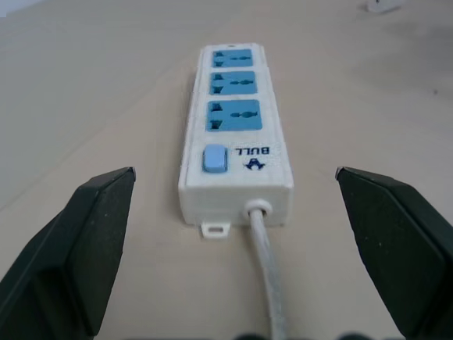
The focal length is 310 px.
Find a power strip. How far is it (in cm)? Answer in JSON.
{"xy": [236, 172], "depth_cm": 15.7}
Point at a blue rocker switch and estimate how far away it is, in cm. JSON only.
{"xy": [215, 152], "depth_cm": 16.2}
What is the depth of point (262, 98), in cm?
20.2
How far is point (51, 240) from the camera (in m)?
0.062
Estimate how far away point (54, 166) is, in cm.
22.5
